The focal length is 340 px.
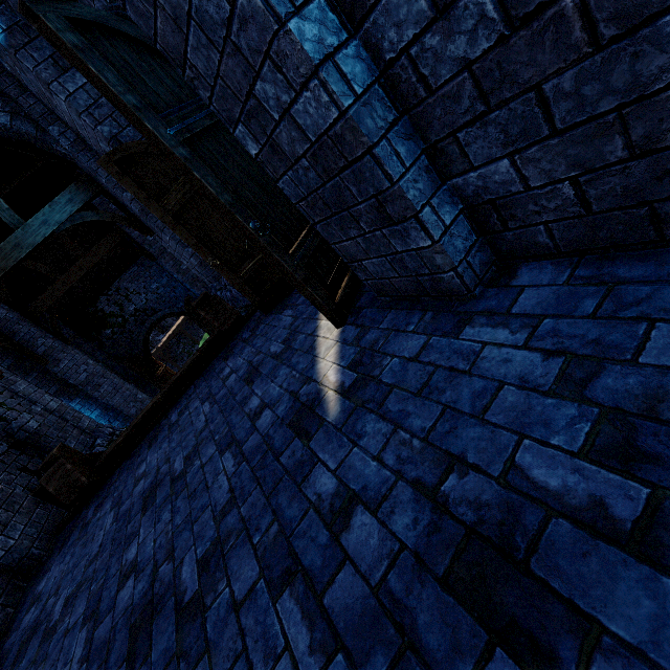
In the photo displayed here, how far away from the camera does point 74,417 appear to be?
7.86 m

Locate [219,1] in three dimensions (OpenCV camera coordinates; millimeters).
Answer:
(-469, -1353, 1359)

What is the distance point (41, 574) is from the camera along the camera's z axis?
13.1ft

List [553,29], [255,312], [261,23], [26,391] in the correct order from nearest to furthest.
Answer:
[553,29] < [261,23] < [255,312] < [26,391]

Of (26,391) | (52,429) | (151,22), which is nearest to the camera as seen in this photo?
(151,22)

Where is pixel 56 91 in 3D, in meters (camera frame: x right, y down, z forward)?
(-3.24, -2.83, 3.89)

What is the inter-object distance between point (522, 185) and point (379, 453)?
1385 mm

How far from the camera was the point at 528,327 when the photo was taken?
151 cm

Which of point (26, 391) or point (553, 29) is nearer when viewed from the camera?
point (553, 29)

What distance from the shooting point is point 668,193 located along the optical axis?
45.9 inches

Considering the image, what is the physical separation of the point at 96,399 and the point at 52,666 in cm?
1210

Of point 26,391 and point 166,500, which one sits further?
point 26,391

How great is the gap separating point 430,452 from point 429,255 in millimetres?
1019

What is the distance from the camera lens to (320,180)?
6.26ft

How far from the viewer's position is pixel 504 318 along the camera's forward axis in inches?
64.9

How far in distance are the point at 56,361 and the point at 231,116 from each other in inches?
522

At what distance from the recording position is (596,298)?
137 centimetres

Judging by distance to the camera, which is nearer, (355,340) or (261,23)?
(261,23)

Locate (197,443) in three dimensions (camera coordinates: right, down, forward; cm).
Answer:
(-138, 109, 337)

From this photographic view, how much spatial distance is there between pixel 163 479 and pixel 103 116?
14.2 feet

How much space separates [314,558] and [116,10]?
3637 mm

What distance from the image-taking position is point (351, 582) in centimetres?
127

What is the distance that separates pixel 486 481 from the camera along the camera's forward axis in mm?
1185
